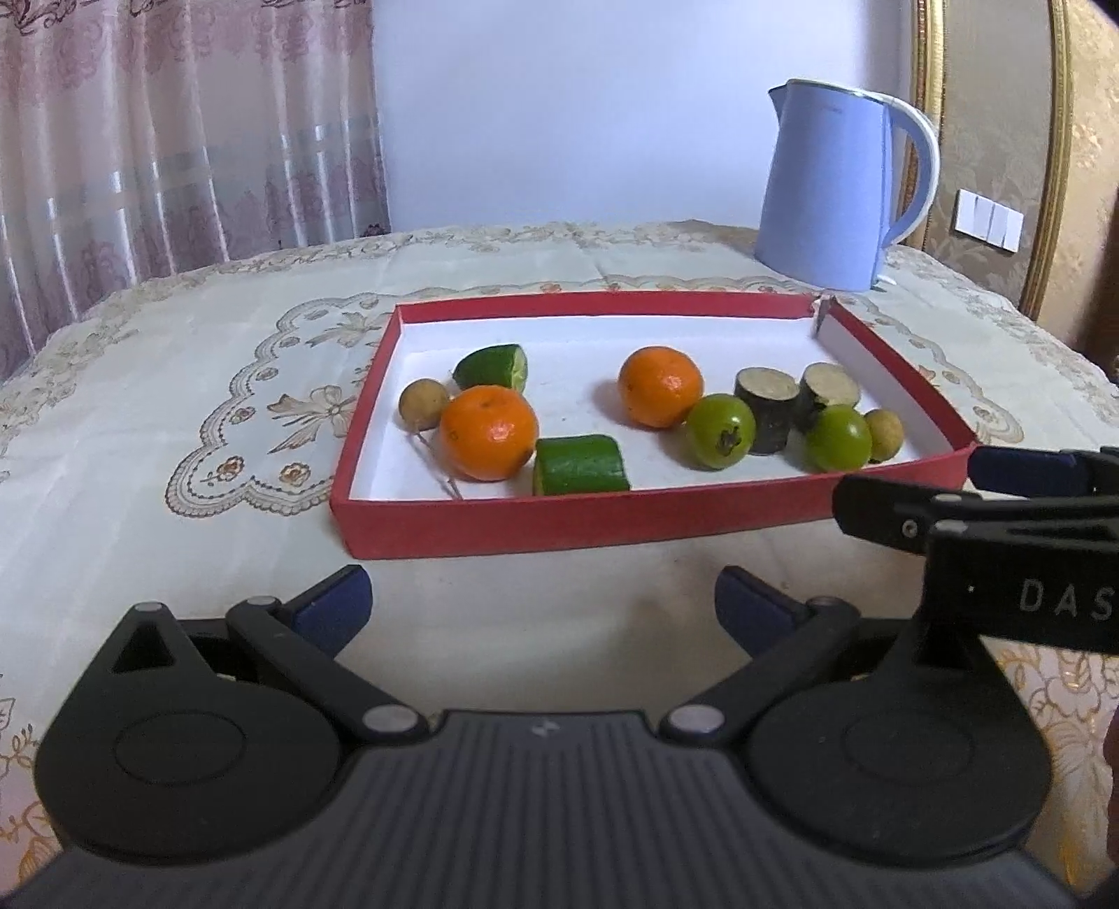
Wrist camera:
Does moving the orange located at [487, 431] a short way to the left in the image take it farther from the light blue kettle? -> Yes
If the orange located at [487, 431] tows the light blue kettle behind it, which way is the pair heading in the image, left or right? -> Left
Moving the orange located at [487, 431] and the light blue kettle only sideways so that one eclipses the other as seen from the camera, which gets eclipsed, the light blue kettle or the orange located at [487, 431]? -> The light blue kettle
